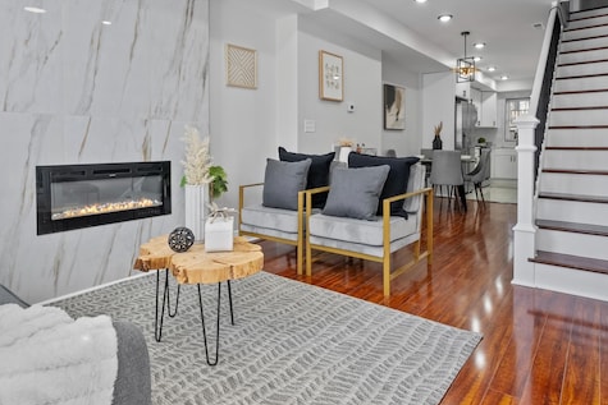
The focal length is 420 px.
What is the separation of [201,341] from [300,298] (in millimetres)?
815

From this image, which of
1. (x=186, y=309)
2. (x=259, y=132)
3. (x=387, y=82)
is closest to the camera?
(x=186, y=309)

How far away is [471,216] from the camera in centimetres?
593

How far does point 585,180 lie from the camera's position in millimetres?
3474

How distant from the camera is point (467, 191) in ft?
27.8

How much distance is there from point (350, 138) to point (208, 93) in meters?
2.30

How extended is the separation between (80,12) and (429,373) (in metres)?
3.23

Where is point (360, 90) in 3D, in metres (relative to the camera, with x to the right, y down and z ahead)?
(0.79, -1.58, 5.78)

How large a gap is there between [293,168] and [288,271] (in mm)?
911

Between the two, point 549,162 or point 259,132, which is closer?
point 549,162

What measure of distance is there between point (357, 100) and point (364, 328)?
3.96 m

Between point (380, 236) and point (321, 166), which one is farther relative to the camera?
point (321, 166)

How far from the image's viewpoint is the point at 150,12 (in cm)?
340

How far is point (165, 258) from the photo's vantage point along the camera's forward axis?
209 cm

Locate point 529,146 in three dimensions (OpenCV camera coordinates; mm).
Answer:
(1686, -422, 3058)

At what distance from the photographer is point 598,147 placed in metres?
3.59

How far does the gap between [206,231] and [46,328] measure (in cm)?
121

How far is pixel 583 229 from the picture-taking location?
10.1 ft

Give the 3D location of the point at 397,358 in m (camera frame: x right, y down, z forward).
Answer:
(0.47, 0.78, 2.10)

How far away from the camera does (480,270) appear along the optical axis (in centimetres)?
349

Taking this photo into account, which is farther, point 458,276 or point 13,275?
point 458,276

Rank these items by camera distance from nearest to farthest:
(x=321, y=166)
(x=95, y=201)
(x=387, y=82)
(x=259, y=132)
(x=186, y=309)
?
(x=186, y=309), (x=95, y=201), (x=321, y=166), (x=259, y=132), (x=387, y=82)

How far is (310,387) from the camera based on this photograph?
1863mm
